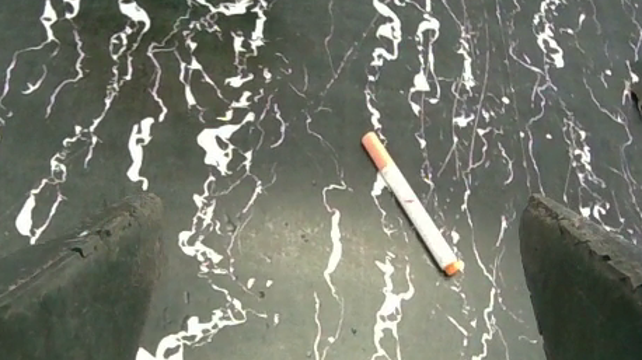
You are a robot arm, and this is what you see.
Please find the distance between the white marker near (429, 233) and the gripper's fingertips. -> 0.301 meters
